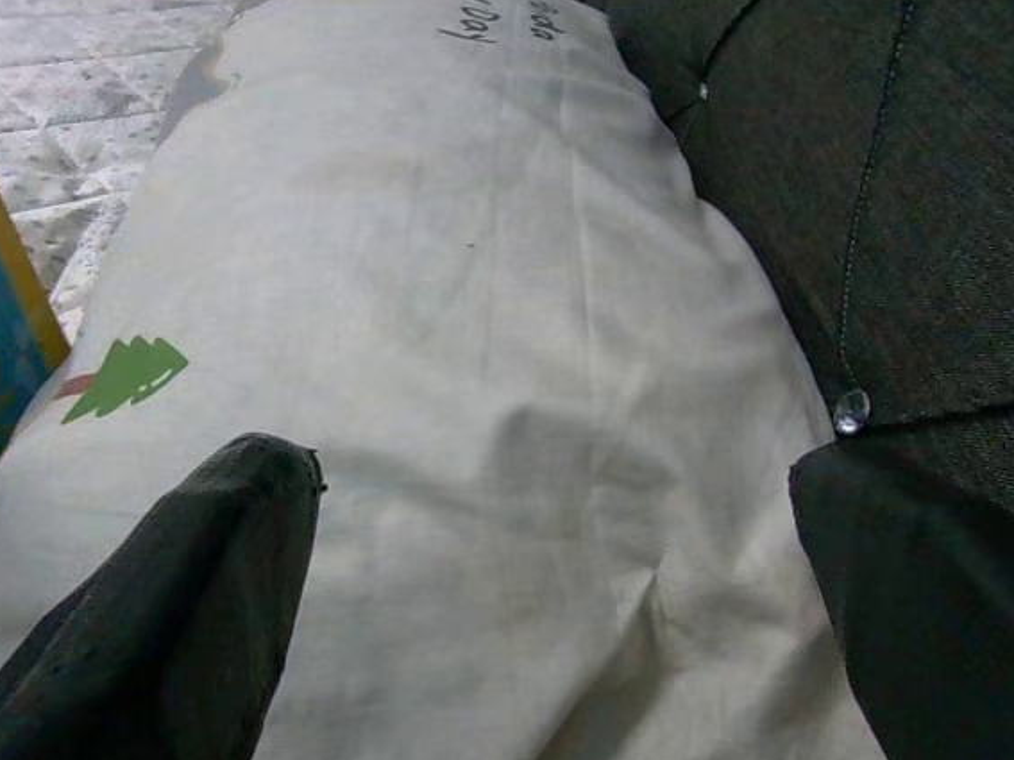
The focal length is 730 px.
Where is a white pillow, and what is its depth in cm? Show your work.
Pixel: (428, 254)
Endpoints: (29, 423), (827, 423)
Apparent span = 827 - 29 = 798 px
Actual span ≈ 29.3 cm
Distance from the camera = focal length × actual span / apparent span = 730 × 29.3 / 798 = 26.8 cm
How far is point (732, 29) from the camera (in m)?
0.40
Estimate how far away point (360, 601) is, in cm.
23.8
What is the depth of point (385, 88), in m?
0.35
